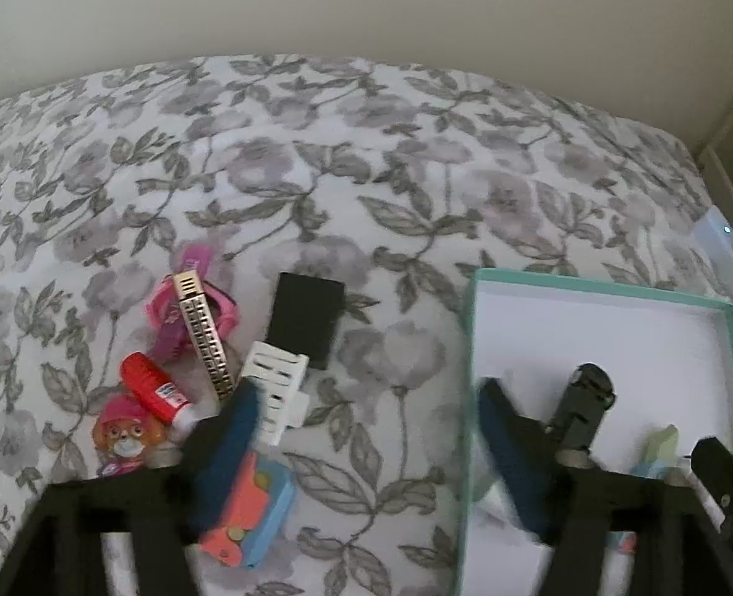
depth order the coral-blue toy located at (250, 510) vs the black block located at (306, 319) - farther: the black block
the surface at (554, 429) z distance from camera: 19.4 cm
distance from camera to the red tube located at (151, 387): 19.9 cm
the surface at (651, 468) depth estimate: 18.6 cm
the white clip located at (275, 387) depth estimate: 18.3 cm
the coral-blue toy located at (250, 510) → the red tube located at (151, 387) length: 9.4 cm
